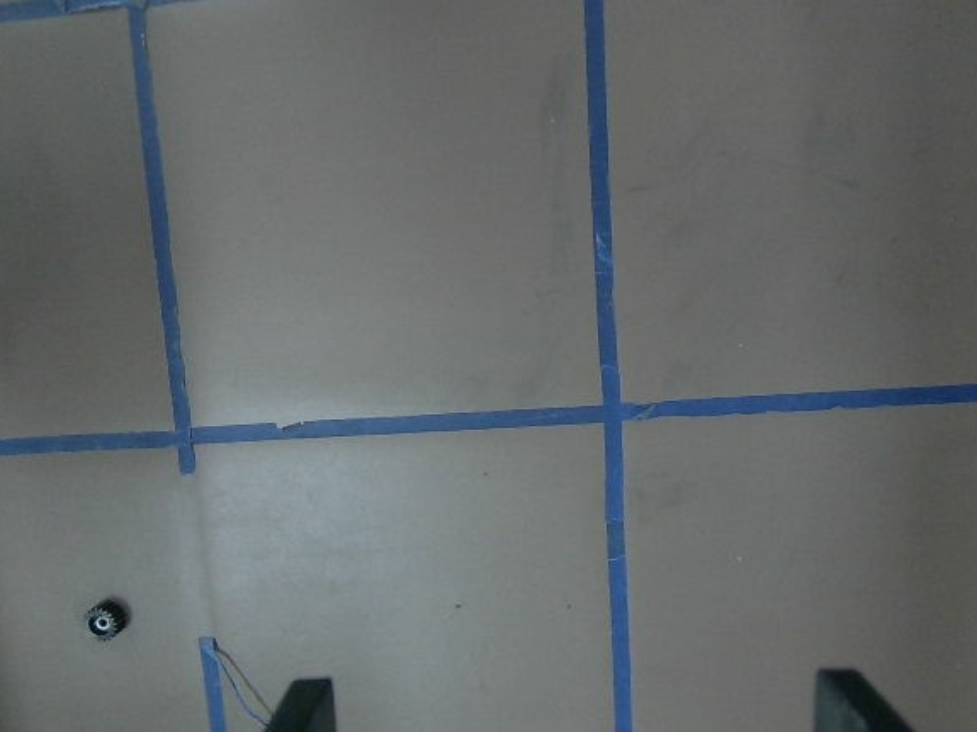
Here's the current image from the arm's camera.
the small dark toothed bearing gear L/R:
left
